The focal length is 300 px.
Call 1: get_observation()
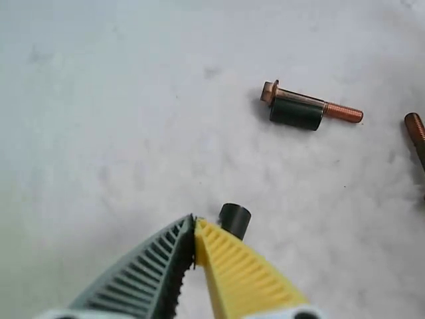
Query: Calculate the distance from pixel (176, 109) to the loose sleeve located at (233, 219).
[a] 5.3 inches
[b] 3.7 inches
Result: [b] 3.7 inches
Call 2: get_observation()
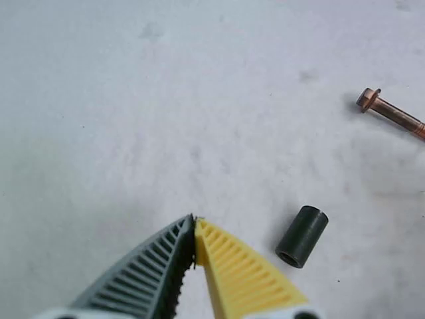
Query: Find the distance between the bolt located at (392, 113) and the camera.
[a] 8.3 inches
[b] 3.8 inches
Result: [a] 8.3 inches
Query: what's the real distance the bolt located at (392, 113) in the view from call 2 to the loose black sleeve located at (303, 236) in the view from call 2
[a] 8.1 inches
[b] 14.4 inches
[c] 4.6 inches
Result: [c] 4.6 inches
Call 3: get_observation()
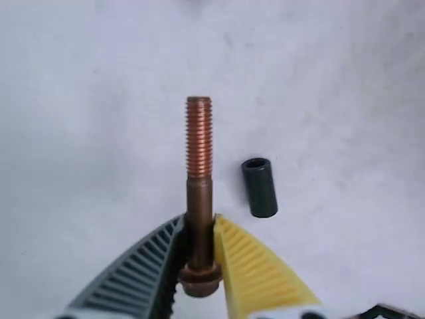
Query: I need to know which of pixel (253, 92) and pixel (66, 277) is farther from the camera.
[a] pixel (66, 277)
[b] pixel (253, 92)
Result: [a] pixel (66, 277)
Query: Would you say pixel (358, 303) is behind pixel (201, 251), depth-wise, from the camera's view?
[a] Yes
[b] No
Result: [a] Yes
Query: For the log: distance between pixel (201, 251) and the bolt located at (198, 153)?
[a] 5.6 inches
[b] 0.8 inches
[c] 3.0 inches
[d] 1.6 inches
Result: [d] 1.6 inches
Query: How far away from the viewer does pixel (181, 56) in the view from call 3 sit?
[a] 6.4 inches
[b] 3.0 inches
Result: [a] 6.4 inches
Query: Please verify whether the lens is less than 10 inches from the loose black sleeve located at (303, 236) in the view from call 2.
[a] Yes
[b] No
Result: [a] Yes
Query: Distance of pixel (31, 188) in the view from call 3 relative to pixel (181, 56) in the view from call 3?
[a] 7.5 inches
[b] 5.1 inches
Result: [b] 5.1 inches
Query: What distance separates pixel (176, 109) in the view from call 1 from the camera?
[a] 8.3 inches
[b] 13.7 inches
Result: [a] 8.3 inches
